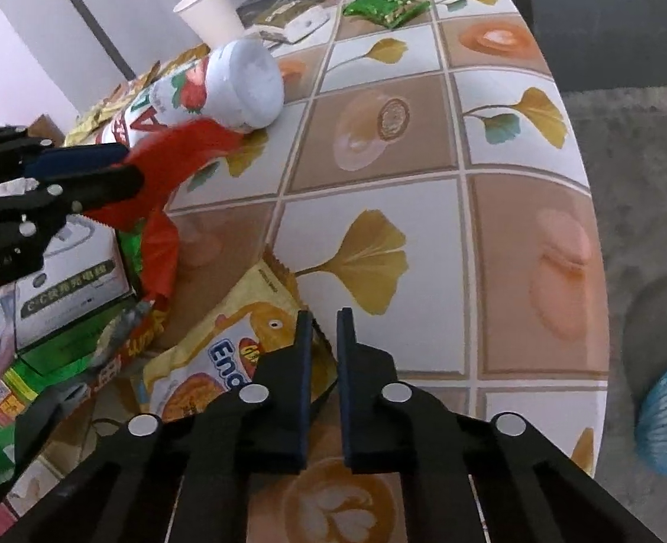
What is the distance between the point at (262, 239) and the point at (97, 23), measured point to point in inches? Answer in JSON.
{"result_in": 54.5}
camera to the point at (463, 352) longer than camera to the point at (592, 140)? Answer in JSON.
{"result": false}
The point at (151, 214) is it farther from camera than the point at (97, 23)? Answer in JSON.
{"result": false}
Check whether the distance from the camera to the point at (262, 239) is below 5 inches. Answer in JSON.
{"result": false}
